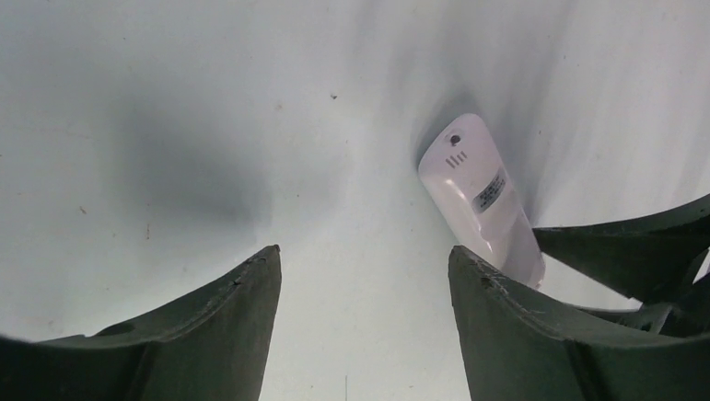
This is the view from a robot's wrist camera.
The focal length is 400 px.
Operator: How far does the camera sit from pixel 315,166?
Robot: about 167mm
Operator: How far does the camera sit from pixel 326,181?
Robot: about 172mm
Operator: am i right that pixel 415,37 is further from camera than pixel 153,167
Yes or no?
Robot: yes
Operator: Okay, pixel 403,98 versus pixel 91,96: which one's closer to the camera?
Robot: pixel 91,96
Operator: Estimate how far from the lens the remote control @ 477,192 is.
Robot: about 199mm
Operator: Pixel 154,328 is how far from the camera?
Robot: about 76mm
